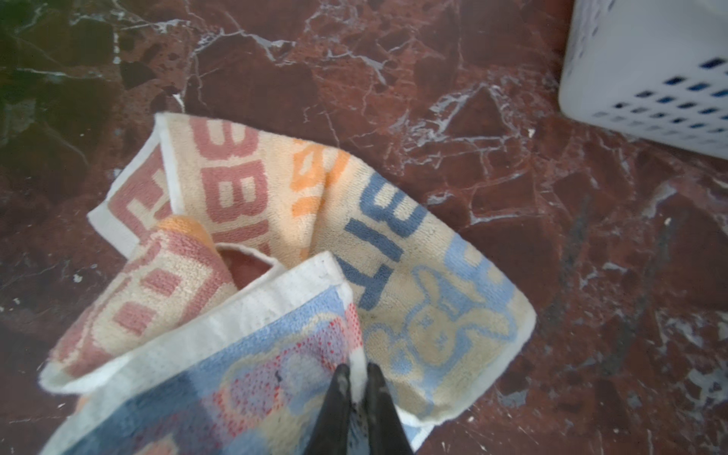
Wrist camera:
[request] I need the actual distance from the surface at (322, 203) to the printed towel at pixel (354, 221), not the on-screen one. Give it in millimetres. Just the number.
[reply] 23
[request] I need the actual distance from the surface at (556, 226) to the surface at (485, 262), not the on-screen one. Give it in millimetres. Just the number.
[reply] 67
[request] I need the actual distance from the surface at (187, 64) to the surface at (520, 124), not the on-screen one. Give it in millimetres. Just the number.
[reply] 257
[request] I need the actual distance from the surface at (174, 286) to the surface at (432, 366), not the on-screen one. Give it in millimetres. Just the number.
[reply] 136
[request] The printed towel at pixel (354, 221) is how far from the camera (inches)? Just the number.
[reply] 6.4
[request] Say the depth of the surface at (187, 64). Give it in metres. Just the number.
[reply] 0.202
